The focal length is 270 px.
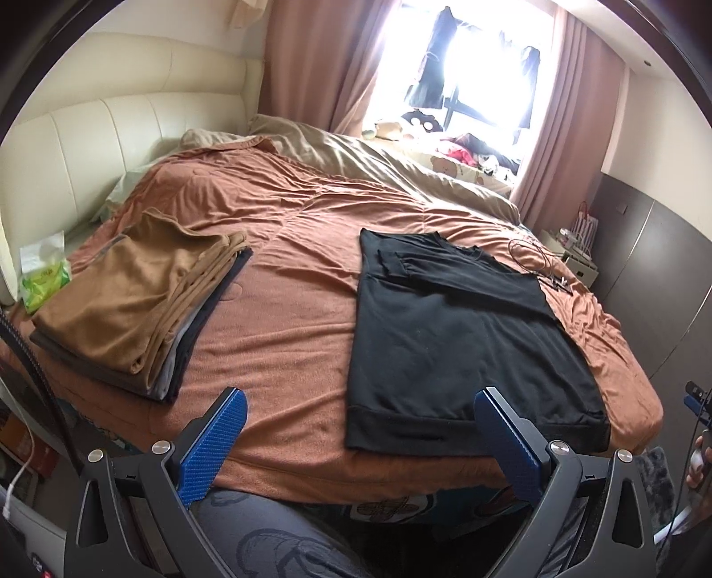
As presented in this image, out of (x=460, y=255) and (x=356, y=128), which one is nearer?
(x=460, y=255)

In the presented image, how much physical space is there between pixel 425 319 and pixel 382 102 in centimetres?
187.6

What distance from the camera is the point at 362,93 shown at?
4.060ft

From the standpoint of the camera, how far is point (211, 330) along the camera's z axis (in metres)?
0.35

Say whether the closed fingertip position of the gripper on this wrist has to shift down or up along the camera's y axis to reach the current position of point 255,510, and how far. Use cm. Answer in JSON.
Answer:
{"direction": "down", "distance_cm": 15.6}

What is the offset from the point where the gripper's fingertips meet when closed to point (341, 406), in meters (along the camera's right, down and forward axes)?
(-0.017, 0.080, 0.178)

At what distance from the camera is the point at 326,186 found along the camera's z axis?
3.088 ft

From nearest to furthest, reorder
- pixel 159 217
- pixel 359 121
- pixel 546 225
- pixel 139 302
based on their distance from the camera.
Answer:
pixel 139 302, pixel 159 217, pixel 359 121, pixel 546 225

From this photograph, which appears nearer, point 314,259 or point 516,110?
point 314,259

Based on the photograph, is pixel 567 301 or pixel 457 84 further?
pixel 457 84

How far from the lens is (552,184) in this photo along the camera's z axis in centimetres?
143.2

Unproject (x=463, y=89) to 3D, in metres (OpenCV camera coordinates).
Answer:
(0.852, -1.743, 1.531)

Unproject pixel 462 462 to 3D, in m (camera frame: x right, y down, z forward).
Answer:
(0.126, 0.183, 0.272)

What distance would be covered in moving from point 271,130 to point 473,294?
120.5 cm

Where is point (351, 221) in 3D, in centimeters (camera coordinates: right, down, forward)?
(-1.6, -26.4, 80.4)

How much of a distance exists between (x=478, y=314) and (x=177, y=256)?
1.802 feet

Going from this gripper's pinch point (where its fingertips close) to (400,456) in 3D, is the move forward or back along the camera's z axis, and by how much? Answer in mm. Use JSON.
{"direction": "forward", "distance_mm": 137}

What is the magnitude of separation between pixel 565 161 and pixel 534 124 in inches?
13.86

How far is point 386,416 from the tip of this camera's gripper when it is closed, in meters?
0.19

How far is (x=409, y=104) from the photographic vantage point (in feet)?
5.20

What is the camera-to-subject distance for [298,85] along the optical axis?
1237 millimetres

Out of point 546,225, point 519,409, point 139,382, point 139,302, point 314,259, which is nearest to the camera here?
point 139,382

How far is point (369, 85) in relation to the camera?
1.21 meters

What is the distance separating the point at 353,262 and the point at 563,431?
0.53m

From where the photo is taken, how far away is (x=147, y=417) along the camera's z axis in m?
0.22

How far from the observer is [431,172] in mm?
1256

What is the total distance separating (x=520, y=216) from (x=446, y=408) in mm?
1849
